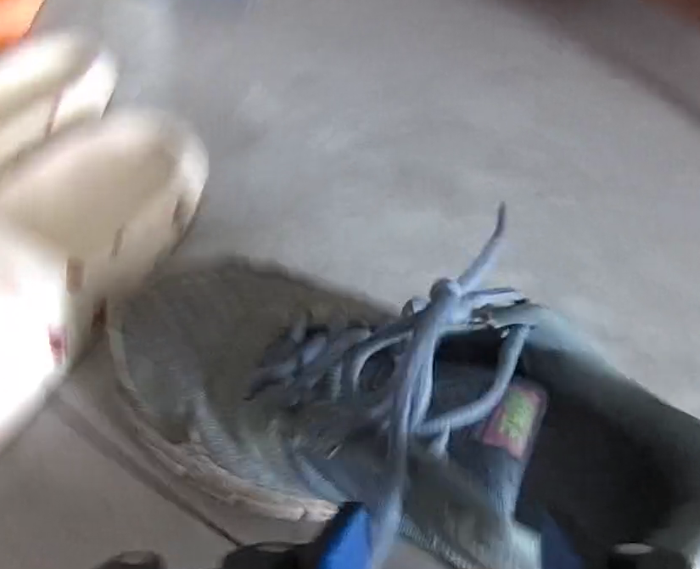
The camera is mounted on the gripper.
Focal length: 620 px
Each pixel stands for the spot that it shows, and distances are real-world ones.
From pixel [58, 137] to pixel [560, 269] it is 0.31 meters.
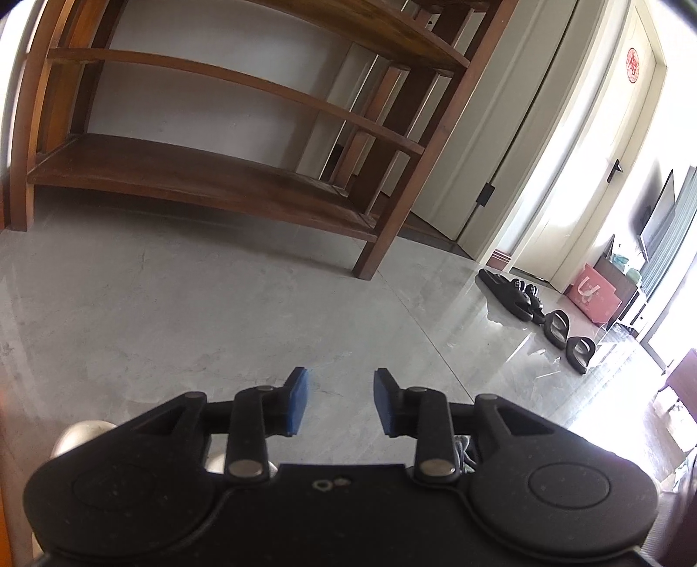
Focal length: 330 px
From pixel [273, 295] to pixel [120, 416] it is 0.29 meters.
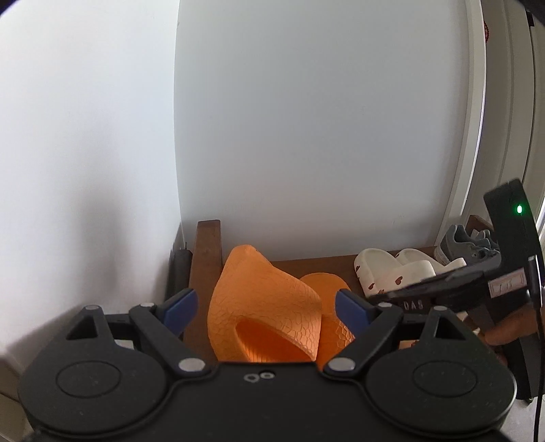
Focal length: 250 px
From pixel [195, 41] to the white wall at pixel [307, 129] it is 0.23 meters.
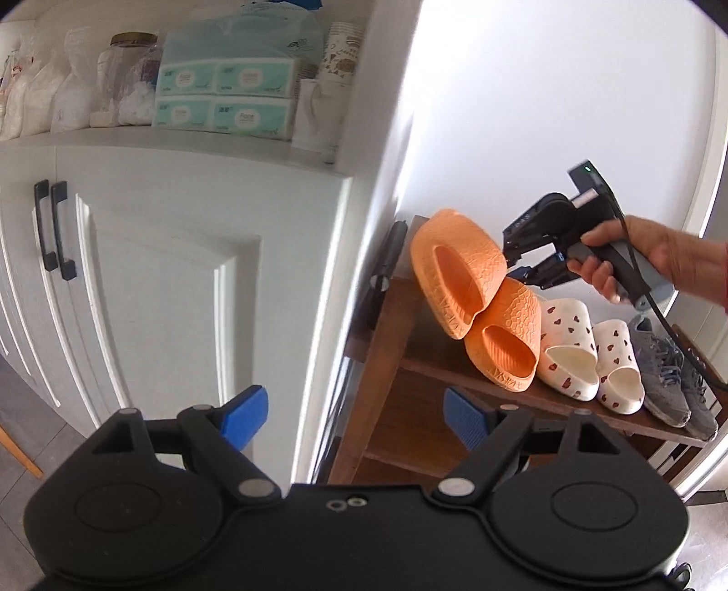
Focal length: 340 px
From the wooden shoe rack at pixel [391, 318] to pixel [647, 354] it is 0.49 meters.
